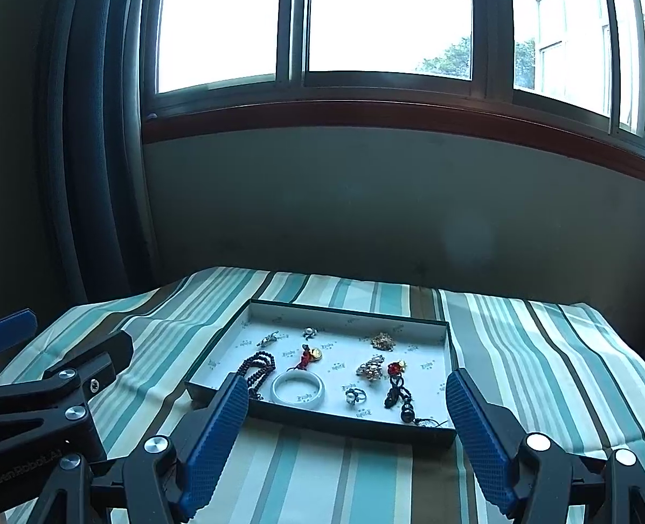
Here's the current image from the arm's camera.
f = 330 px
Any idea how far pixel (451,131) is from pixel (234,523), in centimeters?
89.9

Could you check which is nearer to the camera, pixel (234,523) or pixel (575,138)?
pixel (234,523)

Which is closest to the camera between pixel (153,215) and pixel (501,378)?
pixel (501,378)

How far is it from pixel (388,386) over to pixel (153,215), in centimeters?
99.7

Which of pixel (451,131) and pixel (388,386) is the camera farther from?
pixel (451,131)

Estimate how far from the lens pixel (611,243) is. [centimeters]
75.7

